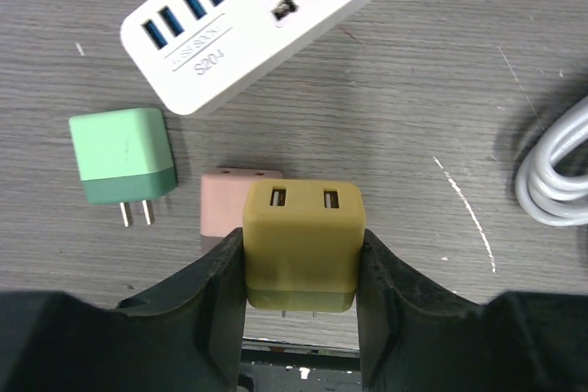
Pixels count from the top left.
Which lateral direction should the end effector move to get clear of the white power strip?
Options: left | right
right
If the robot picked up the yellow plug, would it need to carry it left or right to reach the white power strip?
Options: left | right
left
Should the white power strip go down or up in the frame in order to reach the yellow plug?
Options: up | down
down
